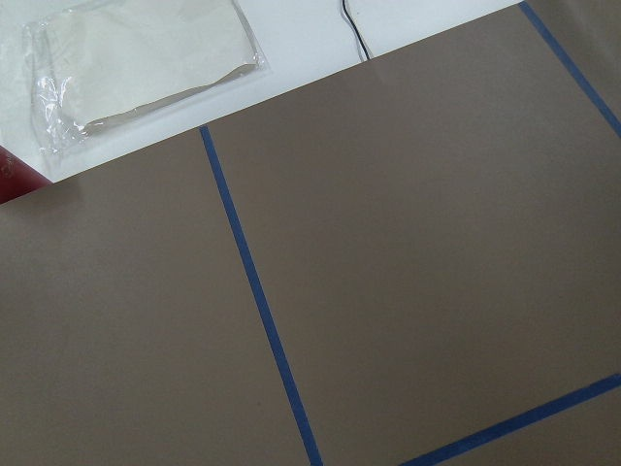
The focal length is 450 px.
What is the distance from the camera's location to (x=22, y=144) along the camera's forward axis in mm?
652

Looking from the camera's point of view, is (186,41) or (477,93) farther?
(186,41)

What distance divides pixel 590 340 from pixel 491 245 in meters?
0.116

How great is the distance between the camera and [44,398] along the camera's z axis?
43.0 cm

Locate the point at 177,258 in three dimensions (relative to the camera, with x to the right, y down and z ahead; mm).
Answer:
(-138, 24, 465)

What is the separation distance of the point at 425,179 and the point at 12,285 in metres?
0.447

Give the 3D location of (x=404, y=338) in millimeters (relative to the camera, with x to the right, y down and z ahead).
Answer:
(85, 93, 411)

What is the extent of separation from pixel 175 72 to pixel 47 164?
224 mm

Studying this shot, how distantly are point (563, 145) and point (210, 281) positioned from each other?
0.383 metres

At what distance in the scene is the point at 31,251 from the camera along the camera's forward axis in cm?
48.6

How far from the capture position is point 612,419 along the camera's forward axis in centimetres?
36.9

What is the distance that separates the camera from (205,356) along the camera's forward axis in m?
0.426

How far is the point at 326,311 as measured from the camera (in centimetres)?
42.8

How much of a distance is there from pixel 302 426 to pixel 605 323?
281 millimetres

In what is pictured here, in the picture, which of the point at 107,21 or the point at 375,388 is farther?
the point at 107,21

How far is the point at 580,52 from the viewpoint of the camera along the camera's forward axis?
19.42 inches

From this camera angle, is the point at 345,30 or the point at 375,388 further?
the point at 345,30

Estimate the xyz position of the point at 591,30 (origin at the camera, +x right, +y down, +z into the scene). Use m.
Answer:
(0.313, -0.229, 0.501)

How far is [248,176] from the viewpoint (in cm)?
48.8

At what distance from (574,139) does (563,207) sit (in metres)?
0.078

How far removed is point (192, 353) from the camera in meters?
0.429
